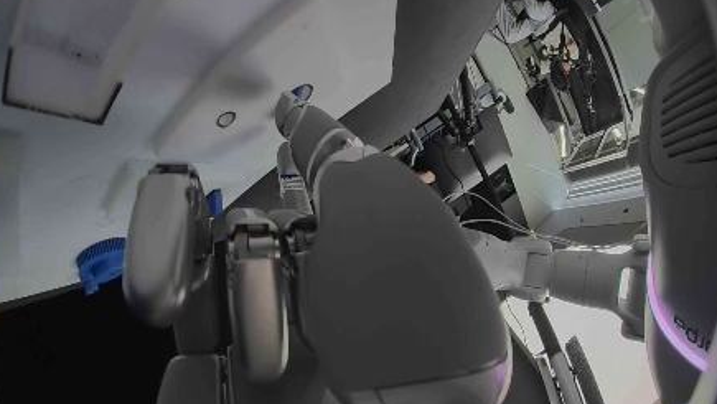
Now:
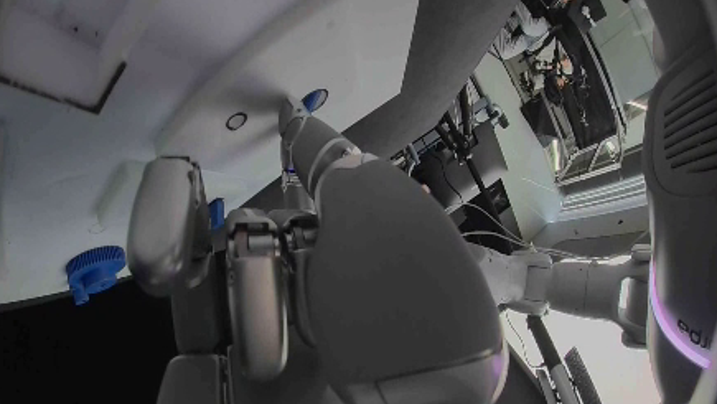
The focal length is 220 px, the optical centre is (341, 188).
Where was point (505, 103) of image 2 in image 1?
[510, 88]
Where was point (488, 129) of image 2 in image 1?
[493, 114]
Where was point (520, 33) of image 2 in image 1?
[525, 17]
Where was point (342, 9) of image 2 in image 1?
[315, 10]
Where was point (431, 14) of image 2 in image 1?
[414, 4]
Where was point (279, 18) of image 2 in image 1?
[257, 25]
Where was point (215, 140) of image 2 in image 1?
[209, 136]
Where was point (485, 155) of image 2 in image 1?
[489, 141]
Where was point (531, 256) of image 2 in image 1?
[531, 243]
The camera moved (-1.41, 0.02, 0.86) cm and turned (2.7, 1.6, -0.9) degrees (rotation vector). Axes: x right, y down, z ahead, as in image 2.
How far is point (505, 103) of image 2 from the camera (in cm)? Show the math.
Match in image 1: (510, 88)
Lens distortion: too large to triangulate
Depth by eye ≈ 247.0 cm
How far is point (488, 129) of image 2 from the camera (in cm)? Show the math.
Match in image 1: (493, 114)
Lens distortion: too large to triangulate
Depth by eye ≈ 131.9 cm
